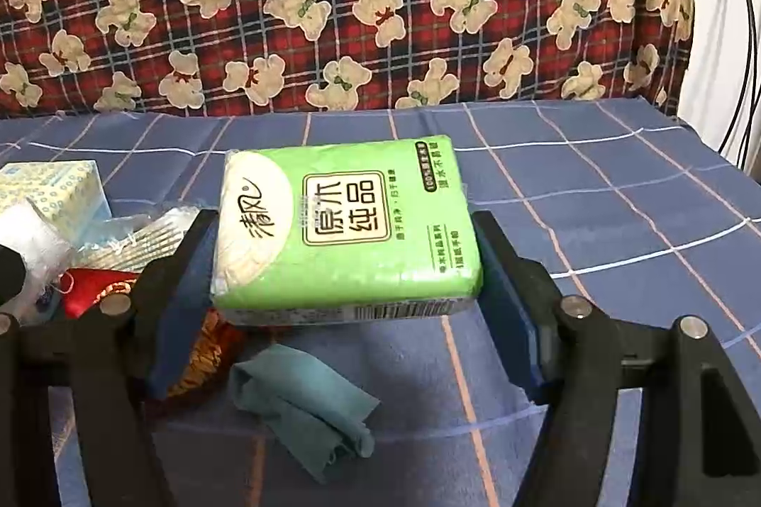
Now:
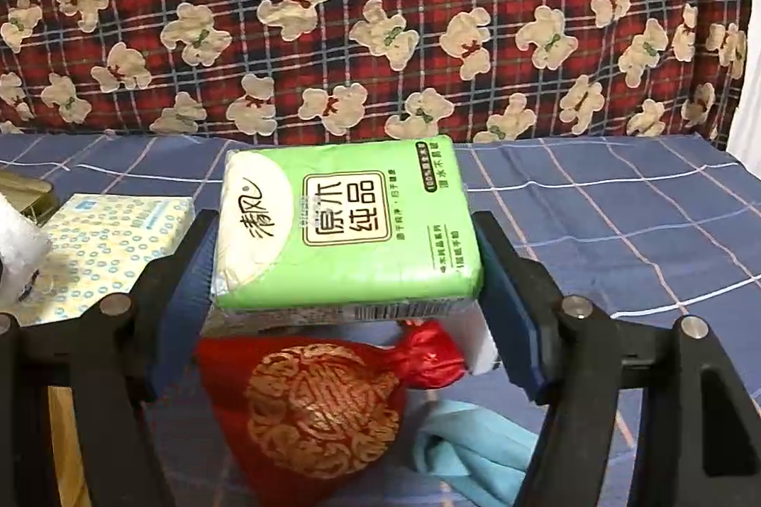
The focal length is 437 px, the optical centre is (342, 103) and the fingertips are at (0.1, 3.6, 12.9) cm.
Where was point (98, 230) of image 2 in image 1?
[15, 189]
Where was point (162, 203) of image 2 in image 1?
[69, 165]
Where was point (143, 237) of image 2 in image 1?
[46, 192]
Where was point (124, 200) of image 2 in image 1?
[41, 165]
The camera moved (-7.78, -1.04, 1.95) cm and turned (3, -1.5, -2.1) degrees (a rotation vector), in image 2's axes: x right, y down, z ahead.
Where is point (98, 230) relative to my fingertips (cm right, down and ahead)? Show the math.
Match in image 1: (15, 189)
Lens distortion: too large to triangulate
Depth ≈ 21.0 cm
Right of the camera ≈ -13.7 cm
Down from the camera ≈ 7.1 cm
Offset = (right, down, depth) − fingertips = (-13.7, 7.1, 21.0) − (0.1, 3.6, 12.9) = (-13.8, 3.5, 8.1) cm
If I closed now, would that point be between the fingertips? no
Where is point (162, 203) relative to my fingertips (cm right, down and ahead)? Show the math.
Match in image 1: (69, 165)
Lens distortion: too large to triangulate
Depth ≈ 24.6 cm
Right of the camera ≈ -11.0 cm
Down from the camera ≈ 6.1 cm
Offset = (right, down, depth) − fingertips = (-11.0, 6.1, 24.6) − (0.1, 3.6, 12.9) = (-11.1, 2.5, 11.7) cm
If I closed now, would that point be between the fingertips? no
